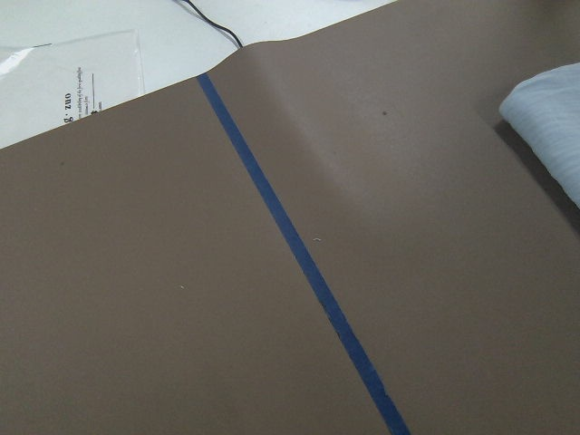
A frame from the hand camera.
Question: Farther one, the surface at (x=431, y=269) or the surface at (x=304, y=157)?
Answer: the surface at (x=304, y=157)

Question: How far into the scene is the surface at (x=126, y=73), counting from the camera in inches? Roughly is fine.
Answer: 21 inches

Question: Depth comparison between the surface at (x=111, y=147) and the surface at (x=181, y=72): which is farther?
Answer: the surface at (x=181, y=72)

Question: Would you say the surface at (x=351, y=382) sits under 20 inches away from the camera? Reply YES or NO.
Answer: YES

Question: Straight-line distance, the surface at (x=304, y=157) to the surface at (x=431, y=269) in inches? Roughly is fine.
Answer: 5 inches

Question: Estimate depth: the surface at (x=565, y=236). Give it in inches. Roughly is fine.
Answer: 12 inches

